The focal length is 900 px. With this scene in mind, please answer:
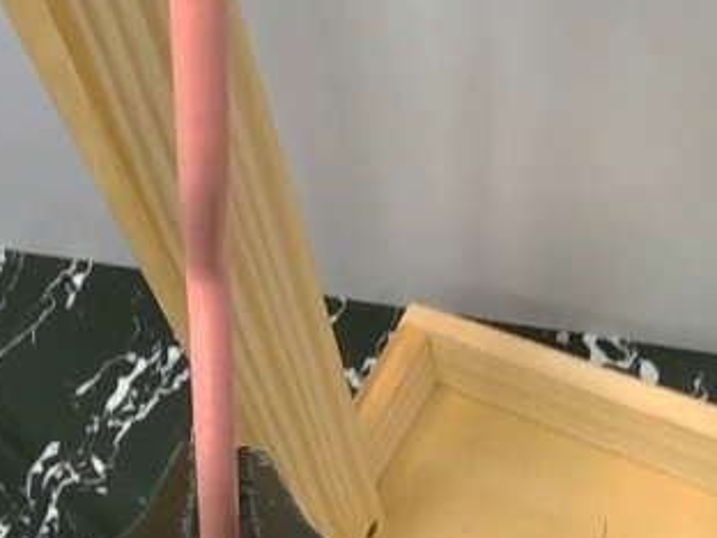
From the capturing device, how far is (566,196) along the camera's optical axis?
412 millimetres

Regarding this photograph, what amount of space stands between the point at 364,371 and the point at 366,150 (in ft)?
0.43

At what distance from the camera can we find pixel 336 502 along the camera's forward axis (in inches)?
14.15

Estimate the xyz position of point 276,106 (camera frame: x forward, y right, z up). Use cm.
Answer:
(41.5, -3.8, 7.3)

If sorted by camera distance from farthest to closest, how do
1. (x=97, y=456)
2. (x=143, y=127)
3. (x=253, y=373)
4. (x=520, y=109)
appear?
(x=97, y=456), (x=520, y=109), (x=253, y=373), (x=143, y=127)

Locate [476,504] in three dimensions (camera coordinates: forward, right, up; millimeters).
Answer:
(432, 56, -113)

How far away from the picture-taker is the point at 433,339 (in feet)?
1.46

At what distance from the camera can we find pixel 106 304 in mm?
554

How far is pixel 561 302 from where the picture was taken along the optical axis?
476 millimetres

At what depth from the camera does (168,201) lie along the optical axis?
0.665ft

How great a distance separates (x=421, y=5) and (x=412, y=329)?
6.28 inches

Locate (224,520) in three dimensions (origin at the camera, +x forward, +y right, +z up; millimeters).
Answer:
(106, -16, -31)

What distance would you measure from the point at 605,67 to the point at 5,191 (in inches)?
14.22

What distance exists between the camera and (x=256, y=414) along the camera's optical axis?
0.901 feet

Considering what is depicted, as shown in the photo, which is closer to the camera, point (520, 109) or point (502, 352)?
point (520, 109)

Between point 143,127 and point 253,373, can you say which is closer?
point 143,127

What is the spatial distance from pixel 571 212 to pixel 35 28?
299 mm

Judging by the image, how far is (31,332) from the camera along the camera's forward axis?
551 millimetres

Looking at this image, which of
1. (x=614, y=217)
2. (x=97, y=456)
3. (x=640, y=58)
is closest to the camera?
(x=640, y=58)

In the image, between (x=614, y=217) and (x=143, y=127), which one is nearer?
(x=143, y=127)

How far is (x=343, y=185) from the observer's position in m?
0.45

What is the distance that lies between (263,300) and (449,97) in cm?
16.4

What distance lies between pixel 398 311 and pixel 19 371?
0.773ft
